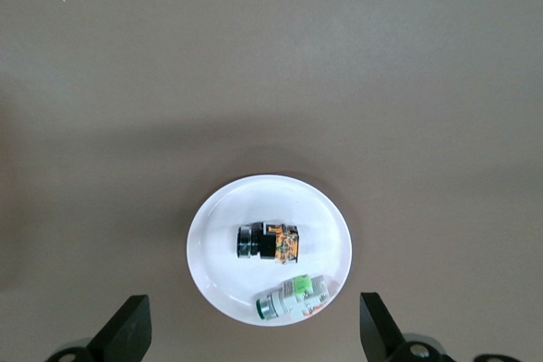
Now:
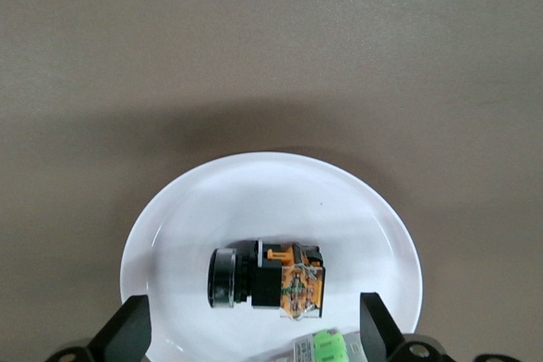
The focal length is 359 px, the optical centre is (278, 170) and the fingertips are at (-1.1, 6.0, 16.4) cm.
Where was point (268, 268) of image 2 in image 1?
[269, 235]
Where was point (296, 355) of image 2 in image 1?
[284, 288]
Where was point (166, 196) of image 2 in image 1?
[214, 197]
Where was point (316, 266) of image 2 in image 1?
[294, 234]
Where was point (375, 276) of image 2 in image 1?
[328, 243]
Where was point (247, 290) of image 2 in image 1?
[257, 247]
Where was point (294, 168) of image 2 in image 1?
[283, 183]
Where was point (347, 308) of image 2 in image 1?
[313, 262]
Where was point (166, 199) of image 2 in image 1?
[213, 200]
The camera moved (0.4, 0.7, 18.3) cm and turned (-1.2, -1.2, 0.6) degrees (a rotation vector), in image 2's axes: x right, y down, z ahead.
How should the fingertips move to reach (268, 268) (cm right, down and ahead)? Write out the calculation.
In image 1: (269, 235)
Lens distortion: small
Corrected for the turn = (269, 235) rotated by (1.2, 1.2, -0.6) degrees = (277, 227)
Disparity in y = 227 - 268 = -41 px
Pixels from centre = 227 - 170 = 57 px
Depth = (focal length * move down - pixels from centre * move ahead) / disparity = (359 * 0.7 - 57 * 18.3) / (-41) = (251.3 - 1043.1) / (-41) = -791.8 / (-41) = 19.3 cm
Right of the camera = (x - centre x) * depth / focal length = (268 - 278) * 19.3 / 359 = -0.5 cm
Down from the camera = (y - centre y) * depth / focal length = (268 - 170) * 19.3 / 359 = 5.3 cm
Offset = (right, down, depth) - fingertips = (-0.5, 5.3, 19.3) - (-1.1, 6.0, 16.4) = (0.6, -0.7, 2.9) cm
Between the fingers? no
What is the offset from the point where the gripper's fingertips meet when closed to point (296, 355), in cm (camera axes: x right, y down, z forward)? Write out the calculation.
In image 1: (284, 288)
Lens distortion: small
Corrected for the turn = (284, 288) rotated by (1.2, 1.2, -0.6) degrees = (293, 280)
Disparity in y = 280 - 355 = -75 px
Pixels from centre = 280 - 170 = 110 px
Depth = (focal length * move down - pixels from centre * move ahead) / disparity = (359 * 0.7 - 110 * 18.3) / (-75) = (251.3 - 2013) / (-75) = -1761.7 / (-75) = 23.5 cm
Right of the camera = (x - centre x) * depth / focal length = (296 - 278) * 23.5 / 359 = 1.2 cm
Down from the camera = (y - centre y) * depth / focal length = (355 - 170) * 23.5 / 359 = 12.1 cm
Offset = (right, down, depth) - fingertips = (1.2, 12.1, 23.5) - (-1.1, 6.0, 16.4) = (2.3, 6.1, 7.1) cm
Between the fingers? no
